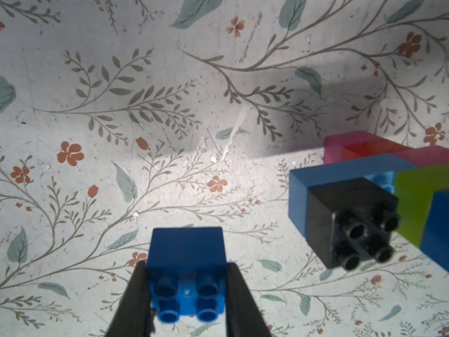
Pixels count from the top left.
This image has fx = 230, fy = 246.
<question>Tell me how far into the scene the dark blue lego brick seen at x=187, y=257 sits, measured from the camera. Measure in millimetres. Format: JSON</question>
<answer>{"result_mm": 89}</answer>
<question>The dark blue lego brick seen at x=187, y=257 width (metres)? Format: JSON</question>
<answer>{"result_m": 0.030}</answer>
